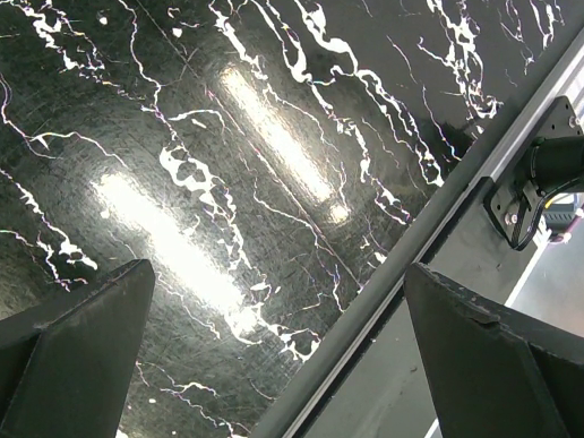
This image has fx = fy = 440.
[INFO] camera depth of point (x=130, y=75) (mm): 292
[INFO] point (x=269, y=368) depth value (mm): 348
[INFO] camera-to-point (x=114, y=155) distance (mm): 288
